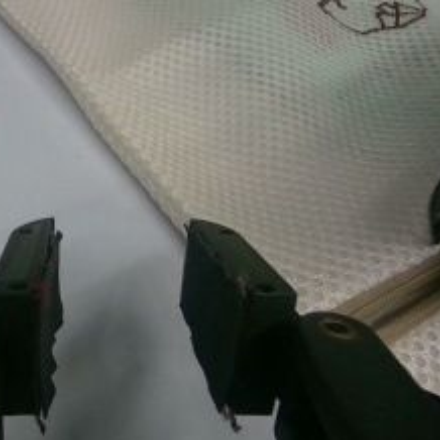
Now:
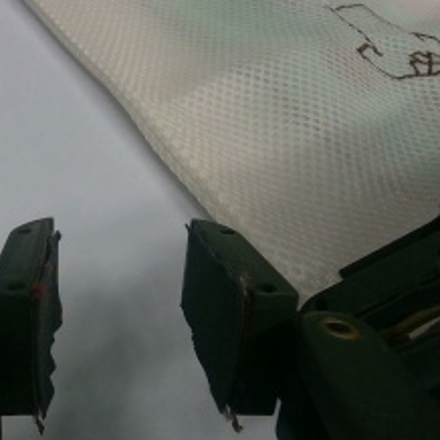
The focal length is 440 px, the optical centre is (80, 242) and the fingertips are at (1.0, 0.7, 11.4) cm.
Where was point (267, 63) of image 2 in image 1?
[219, 24]
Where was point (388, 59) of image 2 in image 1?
[352, 13]
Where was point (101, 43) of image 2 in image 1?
[41, 12]
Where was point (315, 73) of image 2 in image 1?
[271, 32]
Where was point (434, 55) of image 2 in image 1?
[402, 5]
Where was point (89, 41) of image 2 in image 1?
[28, 11]
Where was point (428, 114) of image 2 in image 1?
[395, 70]
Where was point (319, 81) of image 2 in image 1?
[276, 41]
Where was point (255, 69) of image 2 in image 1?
[205, 32]
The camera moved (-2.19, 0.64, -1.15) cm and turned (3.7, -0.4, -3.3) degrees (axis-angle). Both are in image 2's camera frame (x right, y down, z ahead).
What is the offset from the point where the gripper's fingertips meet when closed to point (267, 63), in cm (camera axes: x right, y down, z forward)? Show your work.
In image 1: (219, 24)
Lens distortion: small
Without the rotation = (219, 24) rotated by (-3.7, 0.4, 3.3) degrees = (230, 66)
Parallax in x = 230 − 267 = -37 px
Pixels from centre = 230 − 80 = 150 px
Depth = (focal length × move right − pixels from centre × move ahead) / parallax = (440 × (-2.19) − 150 × (-1.15)) / (-37) = (-963.6 − (-172.5)) / (-37) = -791.1 / (-37) = 21.4 cm
Right of the camera = (x − centre x) × depth / focal length = (267 − 80) × 21.4 / 440 = 9.1 cm
Down from the camera = (y − centre y) × depth / focal length = (63 − 242) × 21.4 / 440 = -8.7 cm
Offset = (right, down, depth) − fingertips = (9.1, -8.7, 21.4) − (1.0, 0.7, 11.4) = (8.1, -9.4, 10.0) cm
Is that point where the fingertips would close? no
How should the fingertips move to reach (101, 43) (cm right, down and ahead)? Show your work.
In image 1: (41, 12)
Lens distortion: small
Without the rotation = (41, 12) rotated by (-3.7, 0.4, 3.3) degrees = (57, 45)
Parallax in x = 57 − 101 = -44 px
Pixels from centre = 57 − 80 = -23 px
Depth = (focal length × move right − pixels from centre × move ahead) / parallax = (440 × (-2.19) − (-23) × (-1.15)) / (-44) = (-963.6 − 26.45) / (-44) = -990.05 / (-44) = 22.5 cm
Right of the camera = (x − centre x) × depth / focal length = (101 − 80) × 22.5 / 440 = 1.1 cm
Down from the camera = (y − centre y) × depth / focal length = (43 − 242) × 22.5 / 440 = -10.2 cm
Offset = (right, down, depth) − fingertips = (1.1, -10.2, 22.5) − (1.0, 0.7, 11.4) = (0.1, -10.9, 11.1) cm
Is that point where the fingertips would close? no
